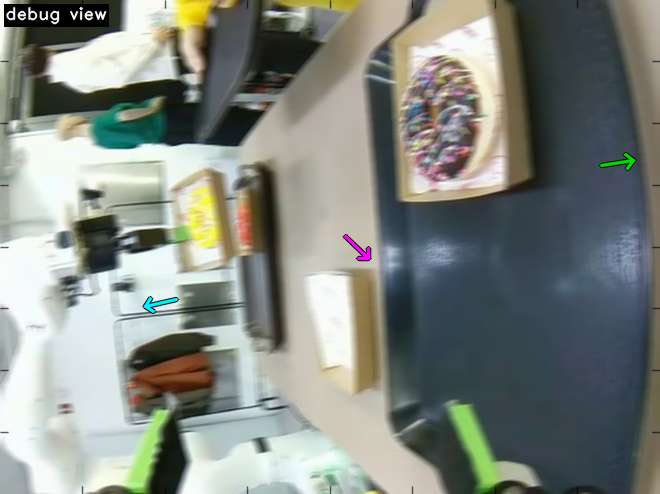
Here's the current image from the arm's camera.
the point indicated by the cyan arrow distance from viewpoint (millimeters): 4145
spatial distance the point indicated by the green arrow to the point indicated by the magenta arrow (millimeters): 362
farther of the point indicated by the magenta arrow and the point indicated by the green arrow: point indicated by the magenta arrow
